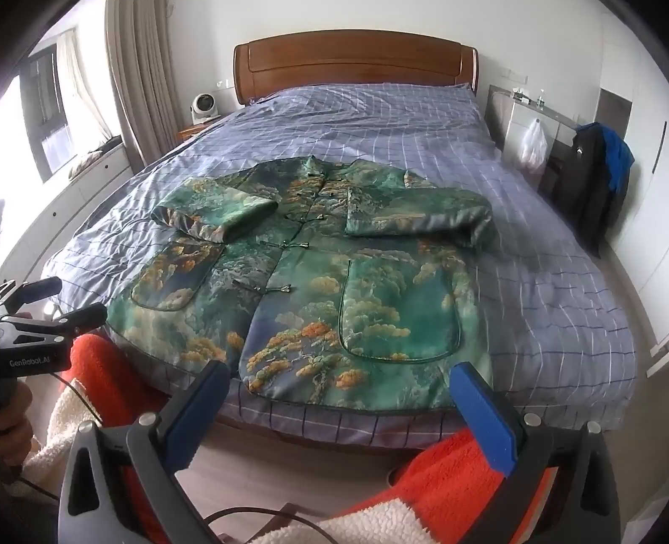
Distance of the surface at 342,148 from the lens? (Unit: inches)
30.3 in
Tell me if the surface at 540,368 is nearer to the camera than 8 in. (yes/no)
No
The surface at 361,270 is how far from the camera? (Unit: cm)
32.7 cm
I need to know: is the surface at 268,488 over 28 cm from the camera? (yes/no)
Yes
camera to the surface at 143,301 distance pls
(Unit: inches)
12.2 in
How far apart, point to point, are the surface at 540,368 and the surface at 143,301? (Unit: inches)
22.7 in
